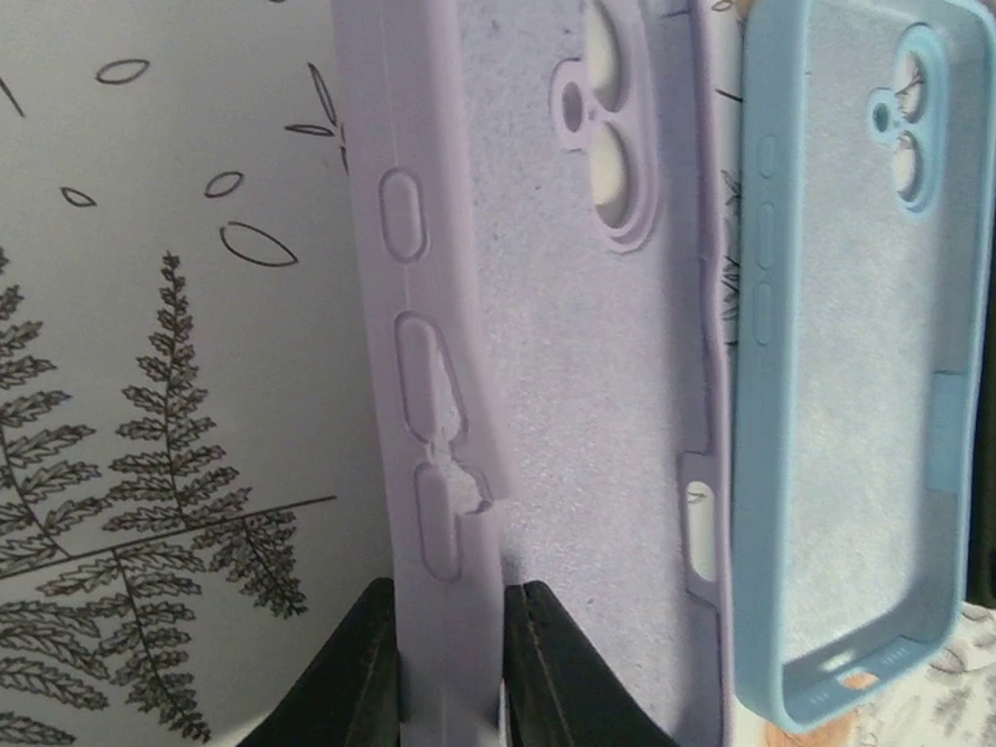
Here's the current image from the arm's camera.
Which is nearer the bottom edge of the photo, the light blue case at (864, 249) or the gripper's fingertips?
the gripper's fingertips
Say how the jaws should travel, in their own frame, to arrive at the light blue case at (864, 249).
90 mm right, then 33 mm up, then 75 mm forward
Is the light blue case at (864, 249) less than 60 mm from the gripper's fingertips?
nope
